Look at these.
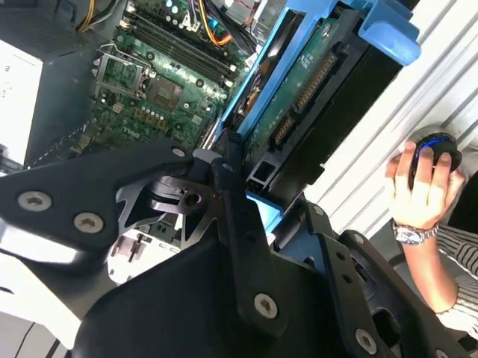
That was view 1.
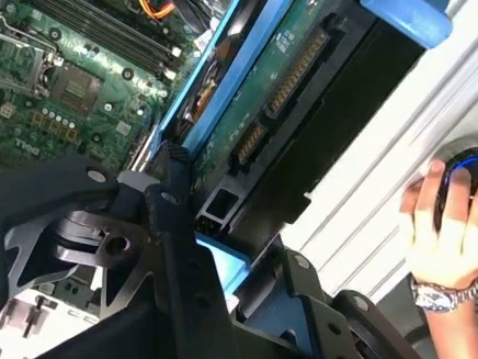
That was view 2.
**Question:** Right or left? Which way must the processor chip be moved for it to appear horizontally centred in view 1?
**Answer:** right

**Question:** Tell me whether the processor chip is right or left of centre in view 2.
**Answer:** left

